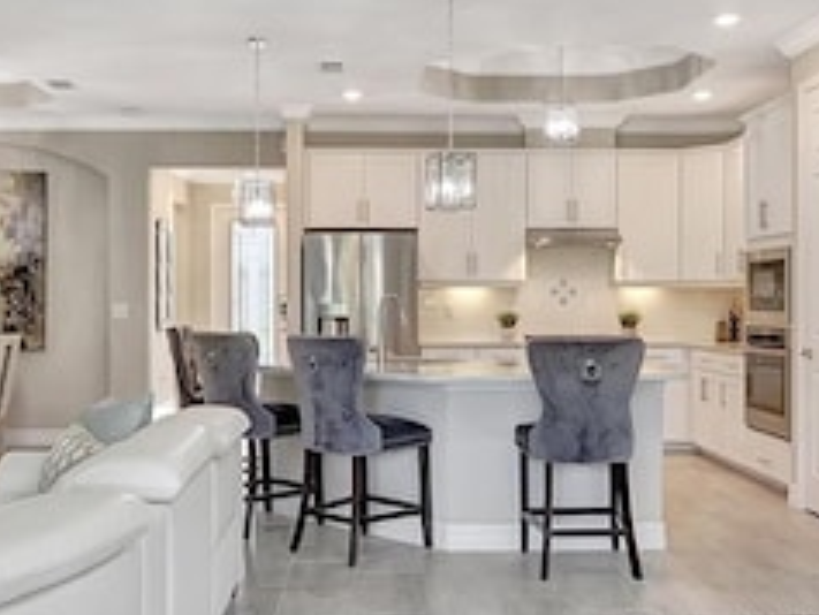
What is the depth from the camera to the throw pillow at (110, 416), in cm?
347.1
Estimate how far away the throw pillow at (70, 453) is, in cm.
326.8
